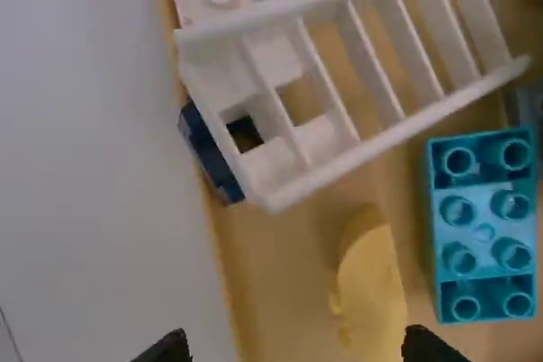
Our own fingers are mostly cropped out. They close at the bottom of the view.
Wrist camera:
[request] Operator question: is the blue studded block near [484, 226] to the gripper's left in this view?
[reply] no
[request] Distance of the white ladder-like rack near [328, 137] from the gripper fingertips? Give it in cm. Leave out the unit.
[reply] 5.7
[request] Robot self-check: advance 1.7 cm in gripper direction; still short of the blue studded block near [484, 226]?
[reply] yes
